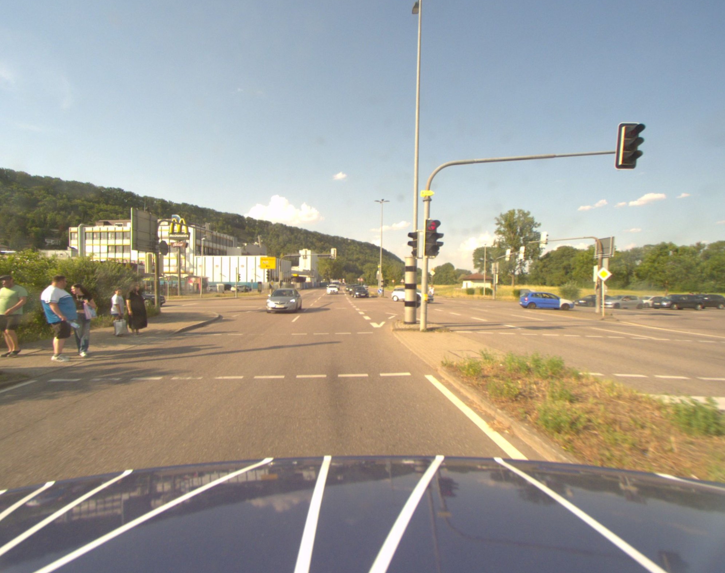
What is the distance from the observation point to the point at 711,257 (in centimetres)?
5815

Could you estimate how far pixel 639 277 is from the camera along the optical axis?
56.2 meters

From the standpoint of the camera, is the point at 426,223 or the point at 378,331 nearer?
the point at 426,223

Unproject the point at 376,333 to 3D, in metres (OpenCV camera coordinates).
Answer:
(0.40, 1.60, 11.40)

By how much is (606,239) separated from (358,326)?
20.9 metres

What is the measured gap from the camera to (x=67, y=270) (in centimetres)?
1142

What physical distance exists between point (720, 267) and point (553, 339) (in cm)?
6431

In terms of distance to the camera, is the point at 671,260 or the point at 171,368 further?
the point at 671,260

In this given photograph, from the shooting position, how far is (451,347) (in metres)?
8.92

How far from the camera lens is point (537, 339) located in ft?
36.3

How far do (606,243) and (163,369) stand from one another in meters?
28.3

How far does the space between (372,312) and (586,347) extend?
38.5ft

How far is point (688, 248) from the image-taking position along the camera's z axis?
52078 millimetres

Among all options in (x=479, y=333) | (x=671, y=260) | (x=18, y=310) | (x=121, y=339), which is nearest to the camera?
(x=18, y=310)

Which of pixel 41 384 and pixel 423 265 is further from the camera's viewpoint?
pixel 423 265

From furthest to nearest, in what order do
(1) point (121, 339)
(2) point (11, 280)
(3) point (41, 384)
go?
(1) point (121, 339) → (2) point (11, 280) → (3) point (41, 384)

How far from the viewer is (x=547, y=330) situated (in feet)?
44.9

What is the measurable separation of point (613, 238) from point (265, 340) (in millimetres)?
24808

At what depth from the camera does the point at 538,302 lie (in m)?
28.9

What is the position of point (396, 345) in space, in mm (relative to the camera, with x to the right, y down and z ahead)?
(849, 1597, 9107)

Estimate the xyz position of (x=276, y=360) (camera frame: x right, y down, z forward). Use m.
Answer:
(-2.01, 1.68, 7.37)

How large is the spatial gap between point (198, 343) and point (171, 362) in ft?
8.45

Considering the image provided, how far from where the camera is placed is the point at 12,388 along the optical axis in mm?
4922
